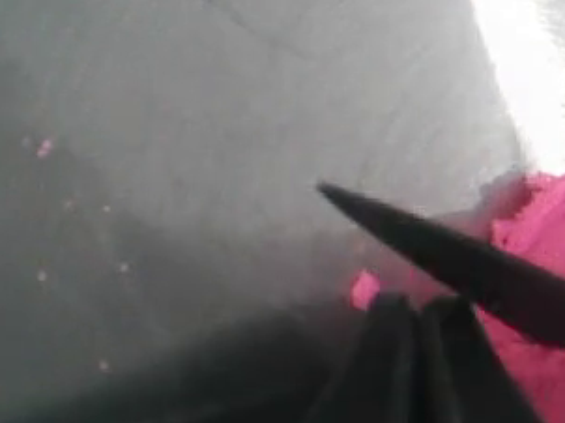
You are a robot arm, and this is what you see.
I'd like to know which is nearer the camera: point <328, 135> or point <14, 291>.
point <14, 291>
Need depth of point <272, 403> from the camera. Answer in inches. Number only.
4.7
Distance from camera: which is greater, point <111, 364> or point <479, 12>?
point <479, 12>
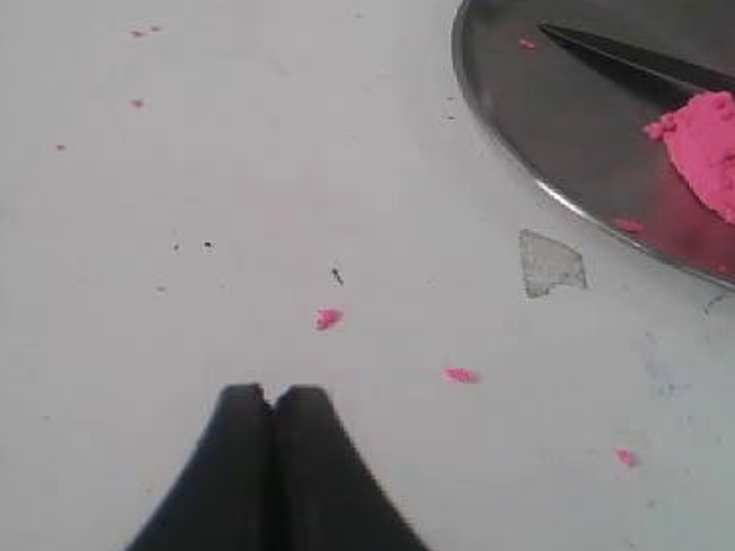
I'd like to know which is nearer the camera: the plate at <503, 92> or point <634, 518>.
point <634, 518>
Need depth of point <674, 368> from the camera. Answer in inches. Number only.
12.3
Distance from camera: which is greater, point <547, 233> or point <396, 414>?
point <547, 233>
